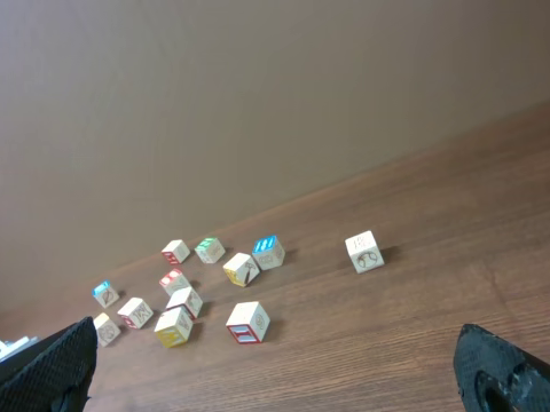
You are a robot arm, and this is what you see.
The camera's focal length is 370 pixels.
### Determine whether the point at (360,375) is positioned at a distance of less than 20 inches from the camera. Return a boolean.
true

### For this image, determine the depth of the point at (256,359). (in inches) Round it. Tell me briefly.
Its depth is about 14 inches.

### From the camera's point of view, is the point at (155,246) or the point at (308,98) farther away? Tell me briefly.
The point at (155,246), by depth.

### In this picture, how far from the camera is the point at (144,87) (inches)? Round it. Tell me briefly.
The depth is 23 inches.

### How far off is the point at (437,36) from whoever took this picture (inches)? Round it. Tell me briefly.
It's roughly 20 inches from the lens.

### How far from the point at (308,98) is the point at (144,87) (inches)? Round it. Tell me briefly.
It's about 10 inches.

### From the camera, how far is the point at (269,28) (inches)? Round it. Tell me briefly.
About 21 inches.

